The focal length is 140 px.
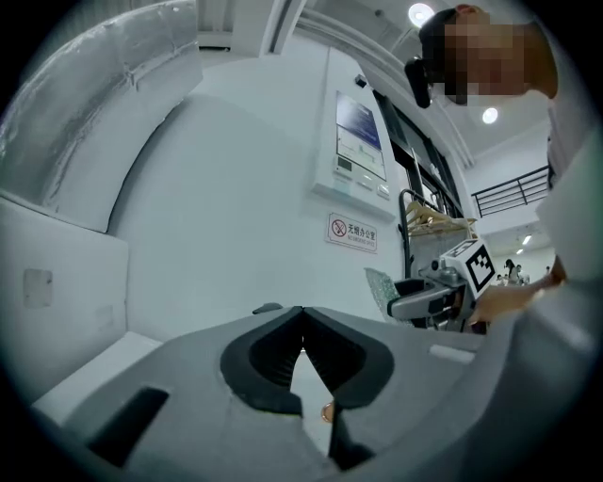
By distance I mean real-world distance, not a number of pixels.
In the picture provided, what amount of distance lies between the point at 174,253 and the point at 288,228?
33.2 cm

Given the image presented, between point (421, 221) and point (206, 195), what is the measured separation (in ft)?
3.560

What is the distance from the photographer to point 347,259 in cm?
49.7

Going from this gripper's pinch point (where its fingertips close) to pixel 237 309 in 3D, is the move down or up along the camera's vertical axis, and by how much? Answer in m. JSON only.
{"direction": "down", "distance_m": 0.138}

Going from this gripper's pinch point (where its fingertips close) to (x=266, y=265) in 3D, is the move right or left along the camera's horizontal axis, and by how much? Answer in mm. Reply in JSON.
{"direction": "left", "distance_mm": 108}

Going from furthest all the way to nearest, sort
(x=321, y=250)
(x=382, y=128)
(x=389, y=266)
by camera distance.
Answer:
1. (x=382, y=128)
2. (x=389, y=266)
3. (x=321, y=250)

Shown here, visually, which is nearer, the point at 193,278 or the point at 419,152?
the point at 193,278

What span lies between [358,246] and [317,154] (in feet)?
1.281

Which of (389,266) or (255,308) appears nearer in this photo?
(255,308)

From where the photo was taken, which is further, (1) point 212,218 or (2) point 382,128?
(2) point 382,128

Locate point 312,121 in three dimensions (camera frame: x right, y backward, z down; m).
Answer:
(0.053, -0.570, -0.557)

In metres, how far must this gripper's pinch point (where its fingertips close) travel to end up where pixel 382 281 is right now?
0.125

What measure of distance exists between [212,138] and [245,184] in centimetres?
22.5

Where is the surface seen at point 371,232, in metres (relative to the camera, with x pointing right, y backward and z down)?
(0.298, -0.568, -0.021)

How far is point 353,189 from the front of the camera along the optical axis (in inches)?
20.32

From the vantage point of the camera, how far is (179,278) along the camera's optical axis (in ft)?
0.974

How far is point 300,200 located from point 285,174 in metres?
0.106

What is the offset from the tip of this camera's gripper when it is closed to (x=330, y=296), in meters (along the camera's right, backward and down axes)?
(0.087, -0.334, 0.138)

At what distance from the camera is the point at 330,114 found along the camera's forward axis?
58.7 centimetres

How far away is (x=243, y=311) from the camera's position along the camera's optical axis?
1.130ft

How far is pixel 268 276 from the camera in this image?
0.389m

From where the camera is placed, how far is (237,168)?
41.0cm

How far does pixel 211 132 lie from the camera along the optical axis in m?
0.390

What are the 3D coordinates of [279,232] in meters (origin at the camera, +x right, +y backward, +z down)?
(-0.066, -0.426, -0.018)

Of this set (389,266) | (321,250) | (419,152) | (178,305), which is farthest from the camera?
(419,152)

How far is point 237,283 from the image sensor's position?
355mm

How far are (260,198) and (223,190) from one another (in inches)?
4.46
